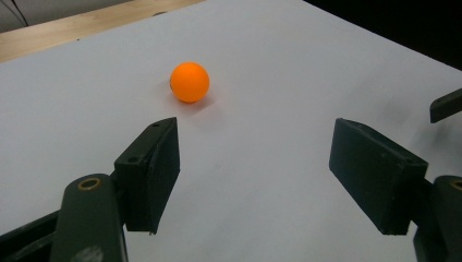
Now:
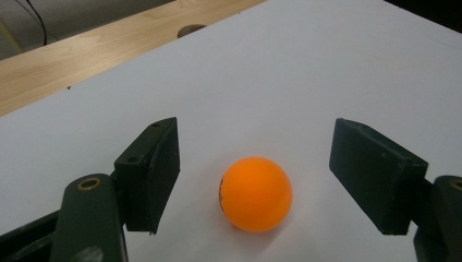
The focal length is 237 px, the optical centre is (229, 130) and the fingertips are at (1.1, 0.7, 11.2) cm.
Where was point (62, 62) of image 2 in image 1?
[68, 31]
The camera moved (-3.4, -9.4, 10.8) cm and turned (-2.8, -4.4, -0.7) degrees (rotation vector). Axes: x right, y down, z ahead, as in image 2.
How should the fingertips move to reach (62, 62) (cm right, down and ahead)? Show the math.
Match in image 1: (68, 31)
Lens distortion: small
With the camera's turn undone = (68, 31) rotated by (2.8, 4.4, 0.7) degrees = (91, 20)
Disparity in y = 20 − 62 = -42 px
Pixels from centre = 20 − 130 = -110 px
Depth = (focal length × move down − pixels from centre × move ahead) ÷ disparity = (237 × (-9.4) − (-110) × 10.8) ÷ (-42) = (-2227.8 − (-1188)) ÷ (-42) = -1039.8 ÷ (-42) = 24.8 cm
Right of the camera ≈ -17.7 cm
Down from the camera ≈ -7.2 cm
From the fingertips = (right, down, depth) − fingertips = (-17.7, -7.2, 24.8) − (1.1, 0.7, 11.2) = (-18.8, -7.9, 13.6) cm
Between the fingers? no
